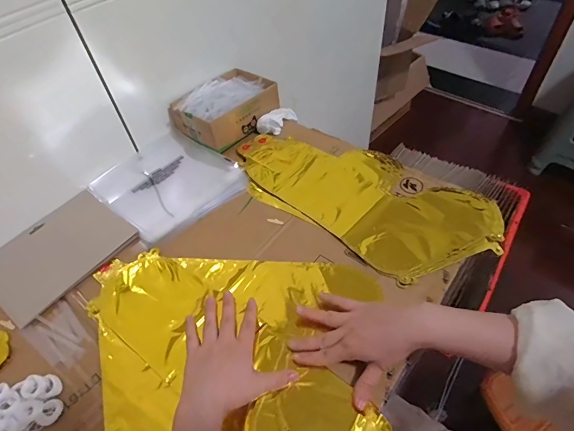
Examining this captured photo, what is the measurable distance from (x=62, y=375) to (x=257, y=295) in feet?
0.834

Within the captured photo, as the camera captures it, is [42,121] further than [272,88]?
No

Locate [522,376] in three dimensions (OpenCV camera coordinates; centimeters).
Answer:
(23.6, 16.2, 36.1)

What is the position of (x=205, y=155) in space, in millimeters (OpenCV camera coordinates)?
(-182, -135, 807)

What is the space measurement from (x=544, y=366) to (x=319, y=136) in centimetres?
50.2

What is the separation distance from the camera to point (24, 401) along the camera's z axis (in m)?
0.413

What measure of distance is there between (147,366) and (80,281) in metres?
0.184

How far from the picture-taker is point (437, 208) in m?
0.563

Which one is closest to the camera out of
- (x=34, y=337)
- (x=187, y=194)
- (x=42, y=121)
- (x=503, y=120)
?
(x=34, y=337)

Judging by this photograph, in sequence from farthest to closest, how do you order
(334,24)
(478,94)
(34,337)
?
(478,94)
(334,24)
(34,337)

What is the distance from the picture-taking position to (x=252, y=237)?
56.9cm

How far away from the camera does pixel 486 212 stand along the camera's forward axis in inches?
22.05

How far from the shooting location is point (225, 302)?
0.483 m

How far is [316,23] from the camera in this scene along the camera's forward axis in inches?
54.76

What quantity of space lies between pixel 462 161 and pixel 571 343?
2.162 meters

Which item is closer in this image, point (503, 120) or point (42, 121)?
point (42, 121)

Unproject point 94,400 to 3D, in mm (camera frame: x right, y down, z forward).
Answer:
(-225, 217, 420)

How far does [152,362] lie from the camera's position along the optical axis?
442mm

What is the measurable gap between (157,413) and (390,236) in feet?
1.241

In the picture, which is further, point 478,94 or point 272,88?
point 478,94

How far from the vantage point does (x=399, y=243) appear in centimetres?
52.6

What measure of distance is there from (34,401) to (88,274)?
17.6cm

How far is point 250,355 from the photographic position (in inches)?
17.20
